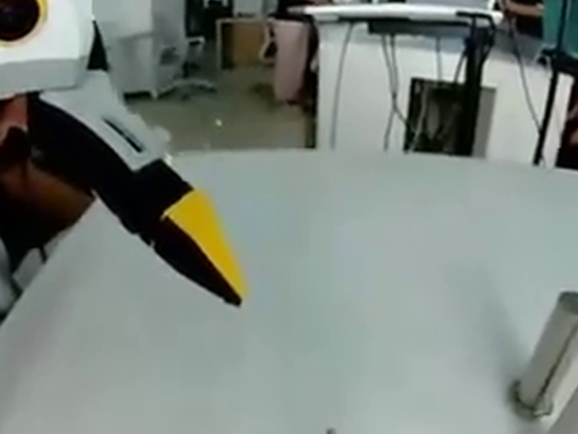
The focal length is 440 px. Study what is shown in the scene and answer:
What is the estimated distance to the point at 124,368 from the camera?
21.2 centimetres

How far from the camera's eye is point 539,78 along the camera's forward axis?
1671 millimetres

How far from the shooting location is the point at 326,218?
1.169ft

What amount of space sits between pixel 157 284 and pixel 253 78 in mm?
4693

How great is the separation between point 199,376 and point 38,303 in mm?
137

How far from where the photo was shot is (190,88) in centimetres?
442.3

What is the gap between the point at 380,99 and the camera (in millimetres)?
1954

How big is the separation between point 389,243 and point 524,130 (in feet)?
5.93

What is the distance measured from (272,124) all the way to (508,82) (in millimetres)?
1765

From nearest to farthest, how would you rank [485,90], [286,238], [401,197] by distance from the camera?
[286,238]
[401,197]
[485,90]

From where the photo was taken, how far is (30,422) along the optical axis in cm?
17.6

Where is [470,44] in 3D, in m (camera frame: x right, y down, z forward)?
(0.302, -0.307, 0.680)

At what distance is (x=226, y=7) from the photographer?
459.8 centimetres

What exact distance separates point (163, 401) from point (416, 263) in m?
0.19

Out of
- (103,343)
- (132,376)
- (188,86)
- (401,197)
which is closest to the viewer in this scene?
(132,376)

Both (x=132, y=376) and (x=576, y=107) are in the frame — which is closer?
(x=132, y=376)

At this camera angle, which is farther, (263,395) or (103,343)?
(103,343)

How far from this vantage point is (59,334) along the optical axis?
234 mm

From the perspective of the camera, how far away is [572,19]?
4.325 feet

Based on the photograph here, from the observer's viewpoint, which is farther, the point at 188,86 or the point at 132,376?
the point at 188,86

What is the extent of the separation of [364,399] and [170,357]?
0.10 meters

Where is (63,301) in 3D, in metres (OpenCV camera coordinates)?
(-0.150, 0.051, 0.263)

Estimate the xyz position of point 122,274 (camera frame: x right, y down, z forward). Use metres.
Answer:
(-0.115, 0.036, 0.289)
